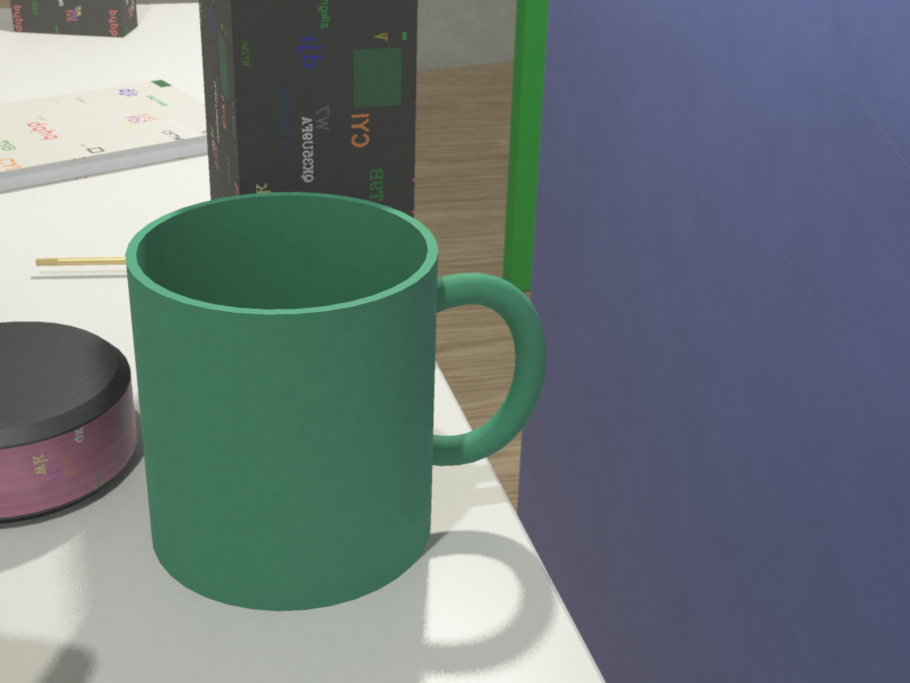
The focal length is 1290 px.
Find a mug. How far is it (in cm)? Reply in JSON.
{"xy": [302, 396], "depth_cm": 34.8}
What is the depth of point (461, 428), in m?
0.476
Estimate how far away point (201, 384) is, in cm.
35.0
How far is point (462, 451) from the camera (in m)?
0.415
